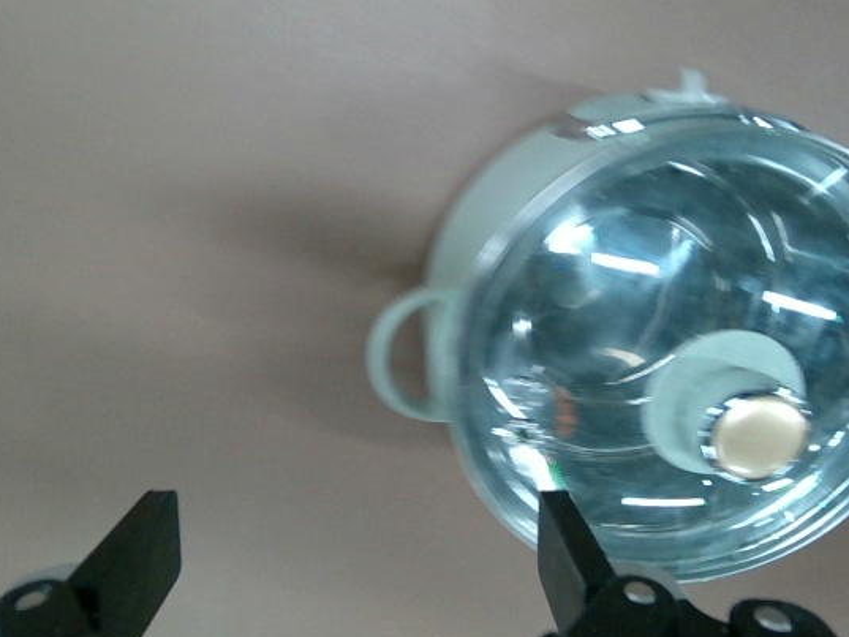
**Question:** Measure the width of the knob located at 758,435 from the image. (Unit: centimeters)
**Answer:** 4 cm

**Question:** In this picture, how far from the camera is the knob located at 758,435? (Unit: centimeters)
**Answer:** 23 cm

